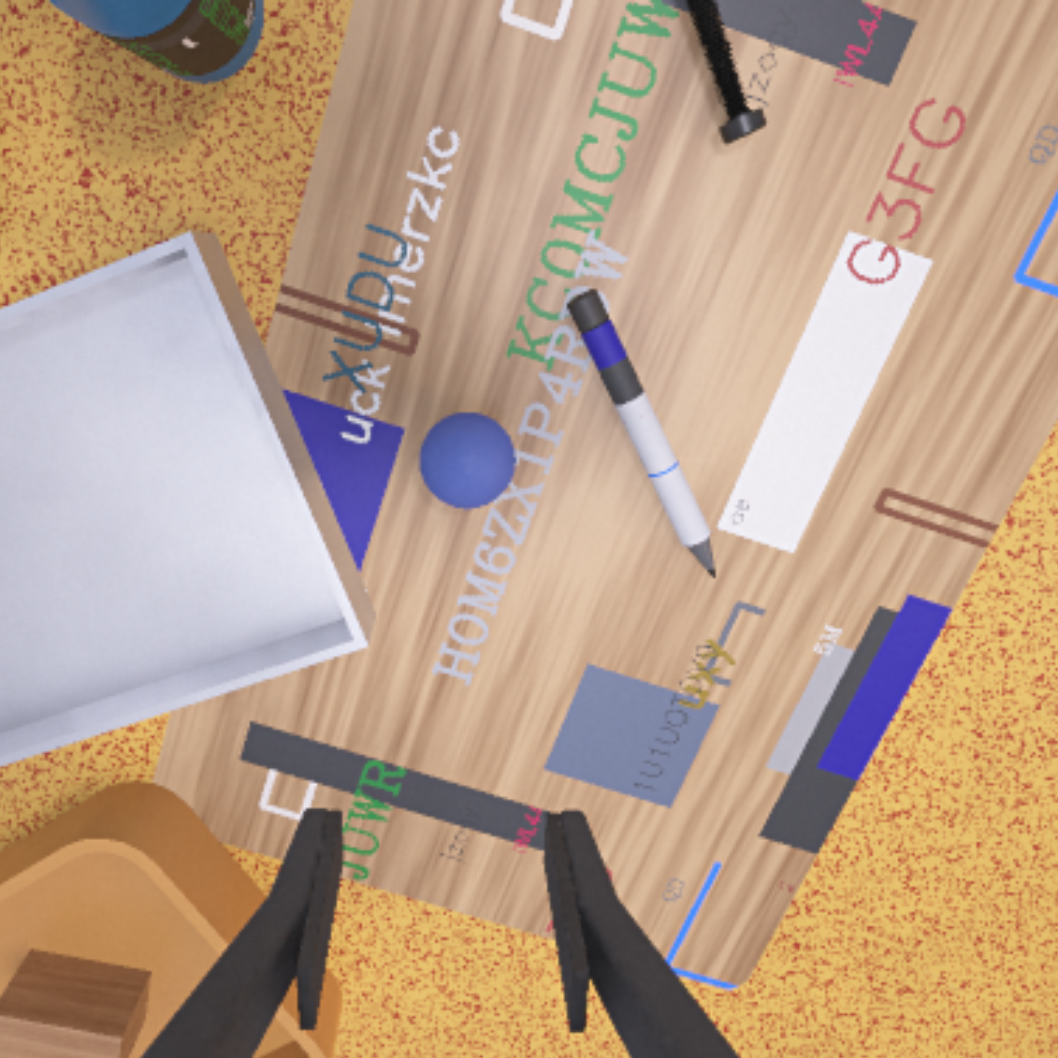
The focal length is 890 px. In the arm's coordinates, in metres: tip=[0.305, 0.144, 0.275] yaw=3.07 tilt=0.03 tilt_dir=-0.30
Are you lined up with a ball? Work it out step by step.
Ball: pixel (467, 461)
Going straight down, the gripper lands at: (462, 491)
Error right in the image ≈ 0.001 m
Error up in the image ≈ 0.011 m
Image right, in the arm's axes = (cos(yaw), sin(yaw)) = (cos(3.07), sin(3.07)) = (-0.997, 0.072)
Image up, in the arm's axes = (-sin(yaw), cos(yaw)) = (-0.072, -0.997)
Move = error right * image right + error up * image up = 0.001 * (-0.997, 0.072) + 0.011 * (-0.072, -0.997) = (-0.002, -0.011) m
New position = tip + move = (0.305, 0.144) + (-0.002, -0.011) = (0.303, 0.133) m
Length of the move = sqrt((-0.002)^2 + (-0.011)^2) = 0.011 m
Lined up (within 0.02 m)? 0.011 < 0.02, so yes
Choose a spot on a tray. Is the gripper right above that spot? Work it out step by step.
Tray: pixel (43, 523)
Going straight down, the gripper lands at: (462, 491)
Error right in the image ≈ -0.177 m
Error up in the image ≈ -0.026 m
Image right, in the arm's axes = (cos(yaw), sin(yaw)) = (cos(3.07), sin(3.07)) = (-0.997, 0.072)
Image up, in the arm's axes = (-sin(yaw), cos(yaw)) = (-0.072, -0.997)
Move = error right * image right + error up * image up = -0.177 * (-0.997, 0.072) + (-0.026) * (-0.072, -0.997) = (0.178, 0.013) m
New position = tip + move = (0.305, 0.144) + (0.178, 0.013) = (0.483, 0.157) m
Length of the move = sqrt(0.178^2 + 0.013^2) = 0.178 m
Lined up (within 0.02 m)? 0.178 >= 0.02, so no
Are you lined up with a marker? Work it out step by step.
Marker: pixel (641, 425)
Going straight down, the gripper lands at: (462, 491)
Error right in the image ≈ 0.069 m
Error up in the image ≈ 0.021 m
Image right, in the arm's axes = (cos(yaw), sin(yaw)) = (cos(3.07), sin(3.07)) = (-0.997, 0.072)
Image up, in the arm's axes = (-sin(yaw), cos(yaw)) = (-0.072, -0.997)
Move = error right * image right + error up * image up = 0.069 * (-0.997, 0.072) + 0.021 * (-0.072, -0.997) = (-0.070, -0.016) m
New position = tip + move = (0.305, 0.144) + (-0.070, -0.016) = (0.235, 0.128) m
Length of the move = sqrt((-0.070)^2 + (-0.016)^2) = 0.072 m
Lined up (within 0.02 m)? 0.072 >= 0.02, so no
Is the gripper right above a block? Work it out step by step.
Block: pixel (68, 1017)
Going straight down, the gripper lands at: (462, 491)
Error right in the image ≈ -0.179 m
Error up in the image ≈ -0.255 m
Image right, in the arm's axes = (cos(yaw), sin(yaw)) = (cos(3.07), sin(3.07)) = (-0.997, 0.072)
Image up, in the arm's axes = (-sin(yaw), cos(yaw)) = (-0.072, -0.997)
Move = error right * image right + error up * image up = -0.179 * (-0.997, 0.072) + (-0.255) * (-0.072, -0.997) = (0.197, 0.241) m
New position = tip + move = (0.305, 0.144) + (0.197, 0.241) = (0.502, 0.385) m
Length of the move = sqrt(0.197^2 + 0.241^2) = 0.311 m
Lined up (within 0.02 m)? 0.311 >= 0.02, so no
